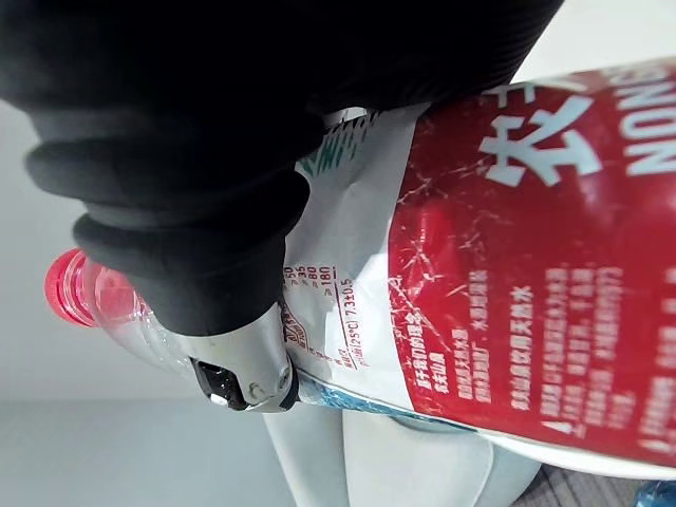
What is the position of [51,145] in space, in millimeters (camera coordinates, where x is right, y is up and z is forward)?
(-41, 17, 46)

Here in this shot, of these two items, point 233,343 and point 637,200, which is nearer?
point 637,200

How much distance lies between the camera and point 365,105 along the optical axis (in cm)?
7.0

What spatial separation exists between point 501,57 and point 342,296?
5.7 centimetres

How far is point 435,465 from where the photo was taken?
0.498 meters

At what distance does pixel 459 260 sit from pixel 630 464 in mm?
47

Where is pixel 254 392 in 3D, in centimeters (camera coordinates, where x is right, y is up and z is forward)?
(-1.9, -3.2, 8.0)

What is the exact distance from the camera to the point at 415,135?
6.4cm

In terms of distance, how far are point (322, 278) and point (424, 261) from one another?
0.024m

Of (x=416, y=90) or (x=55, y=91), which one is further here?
(x=416, y=90)

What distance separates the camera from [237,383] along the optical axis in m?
0.078

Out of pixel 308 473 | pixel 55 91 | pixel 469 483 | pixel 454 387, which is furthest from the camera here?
pixel 308 473

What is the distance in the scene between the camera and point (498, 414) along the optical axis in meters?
0.063

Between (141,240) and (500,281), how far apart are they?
6.2cm

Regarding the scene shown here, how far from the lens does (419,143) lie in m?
0.063

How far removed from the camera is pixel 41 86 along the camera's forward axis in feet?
0.127

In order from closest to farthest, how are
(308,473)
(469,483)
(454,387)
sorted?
(454,387)
(469,483)
(308,473)

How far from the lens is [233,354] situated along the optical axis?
7.2cm

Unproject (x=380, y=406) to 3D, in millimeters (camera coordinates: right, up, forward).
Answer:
(13, -36, 81)

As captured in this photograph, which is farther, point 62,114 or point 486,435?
point 486,435

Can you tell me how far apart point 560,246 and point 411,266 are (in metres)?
0.024

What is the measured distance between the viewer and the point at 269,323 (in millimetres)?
75
